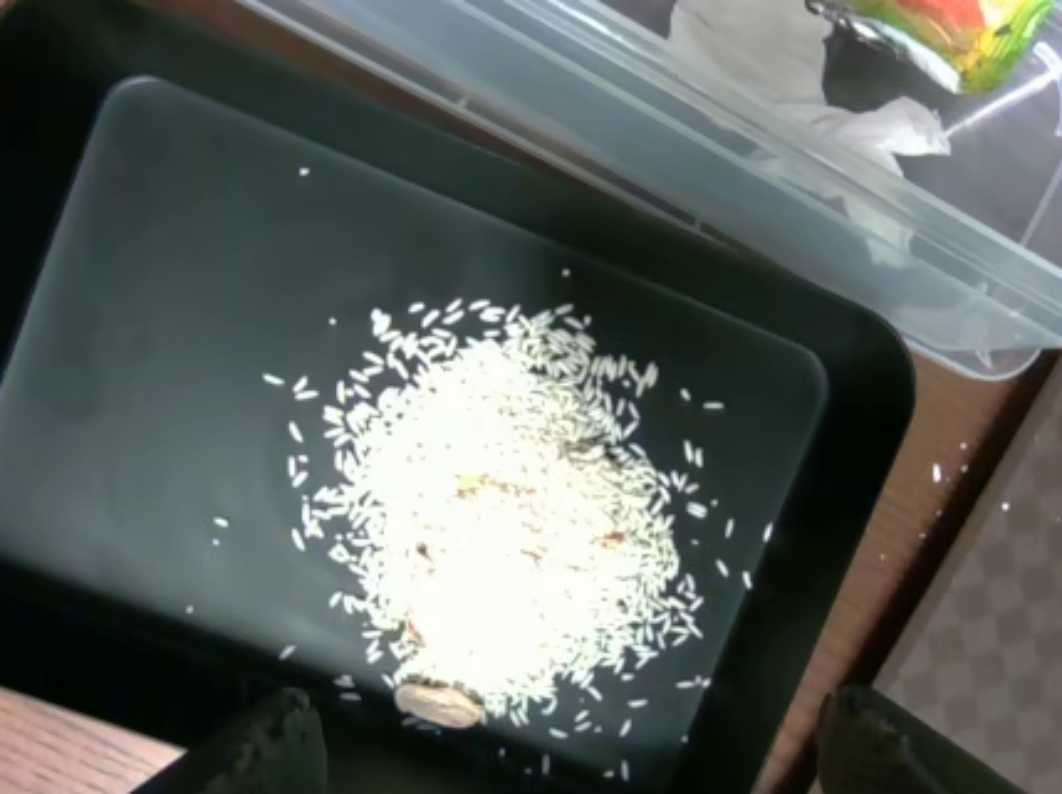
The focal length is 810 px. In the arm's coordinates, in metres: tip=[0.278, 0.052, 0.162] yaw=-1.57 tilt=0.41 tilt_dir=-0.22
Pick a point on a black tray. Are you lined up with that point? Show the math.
Black tray: at (50, 453)
Where the gripper would land: (513, 521)
Gap right in the image ≈ -0.147 m
Gap up in the image ≈ 0.021 m
Image right, in the arm's axes = (cos(yaw), sin(yaw)) = (cos(-1.57), sin(-1.57)) = (0.001, -1.000)
Image up, in the arm's axes = (-sin(yaw), cos(yaw)) = (1.000, 0.001)
Move = gap right * image right + gap up * image up = -0.147 * (0.001, -1.000) + 0.021 * (1.000, 0.001) = (0.021, 0.147) m
Target = tip + move = (0.278, 0.052) + (0.021, 0.147) = (0.299, 0.199) m
Distance to move = sqrt(0.021^2 + 0.147^2) = 0.148 m
Lined up (within 0.02 m)? 0.148 >= 0.02, so no
